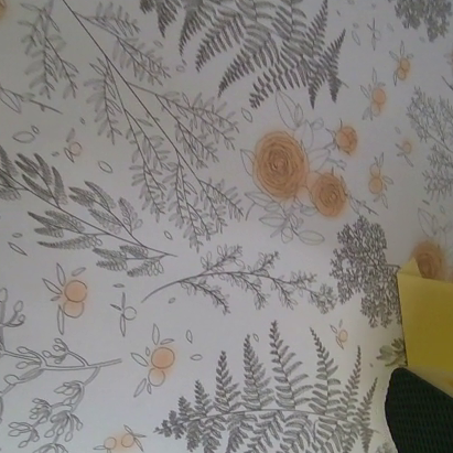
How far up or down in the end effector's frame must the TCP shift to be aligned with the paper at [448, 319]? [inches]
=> Move the gripper 4.2 in down.
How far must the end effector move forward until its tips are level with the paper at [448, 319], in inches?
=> 6.5 in along the approach axis.
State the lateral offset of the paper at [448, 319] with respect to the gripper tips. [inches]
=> Looks like 7.4 in to the right.
